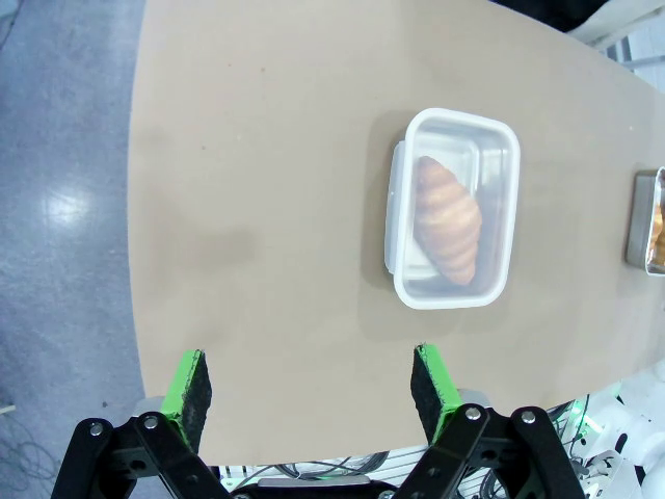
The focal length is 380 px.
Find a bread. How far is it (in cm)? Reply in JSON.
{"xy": [449, 220], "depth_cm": 41.5}
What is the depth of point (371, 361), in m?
0.43
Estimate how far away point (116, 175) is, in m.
1.13
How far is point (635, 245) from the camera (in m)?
0.48
